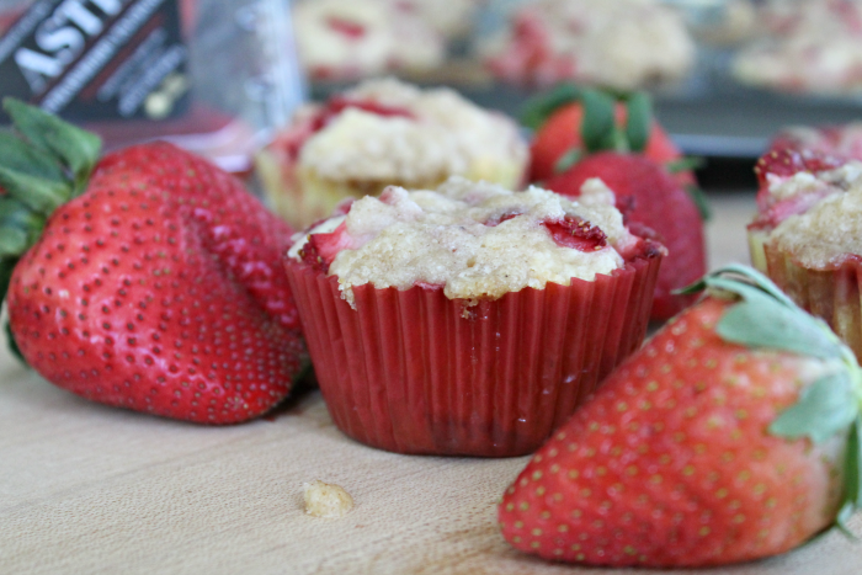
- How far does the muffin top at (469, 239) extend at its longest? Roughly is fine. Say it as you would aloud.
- six centimetres
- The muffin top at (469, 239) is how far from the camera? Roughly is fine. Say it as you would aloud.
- twenty-four centimetres
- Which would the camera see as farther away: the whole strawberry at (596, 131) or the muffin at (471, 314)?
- the whole strawberry
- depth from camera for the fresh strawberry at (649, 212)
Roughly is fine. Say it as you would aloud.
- thirty-one centimetres
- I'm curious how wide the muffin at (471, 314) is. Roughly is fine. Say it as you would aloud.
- six centimetres
